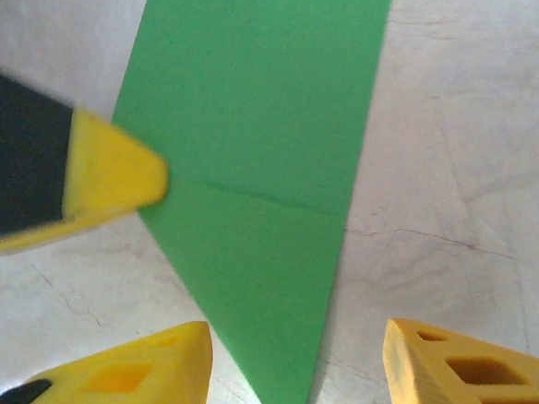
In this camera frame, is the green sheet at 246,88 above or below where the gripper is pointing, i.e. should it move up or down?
up
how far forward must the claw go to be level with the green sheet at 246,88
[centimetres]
10.9
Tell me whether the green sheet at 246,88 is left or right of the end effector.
left
